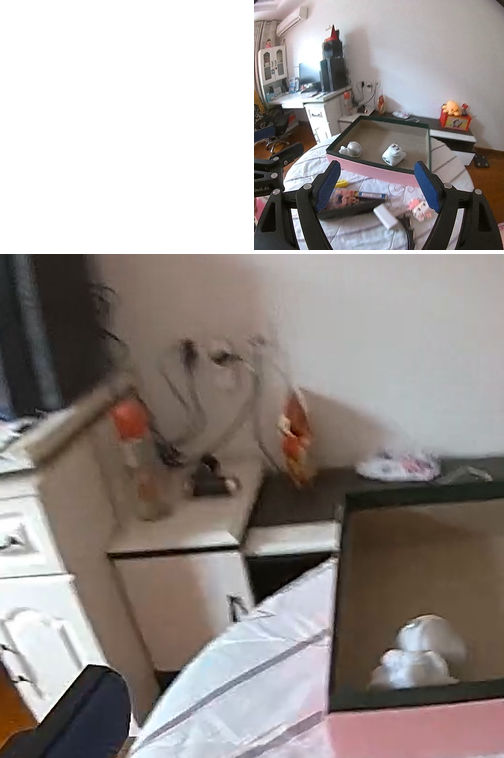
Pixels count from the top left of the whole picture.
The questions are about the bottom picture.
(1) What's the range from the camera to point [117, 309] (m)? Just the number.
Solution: 1.334
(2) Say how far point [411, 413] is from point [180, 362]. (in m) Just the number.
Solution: 0.575
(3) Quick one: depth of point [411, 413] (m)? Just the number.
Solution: 1.329
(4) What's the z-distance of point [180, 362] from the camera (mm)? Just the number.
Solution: 1359
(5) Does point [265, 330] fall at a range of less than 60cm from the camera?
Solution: No.
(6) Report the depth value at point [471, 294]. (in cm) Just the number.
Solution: 117.7
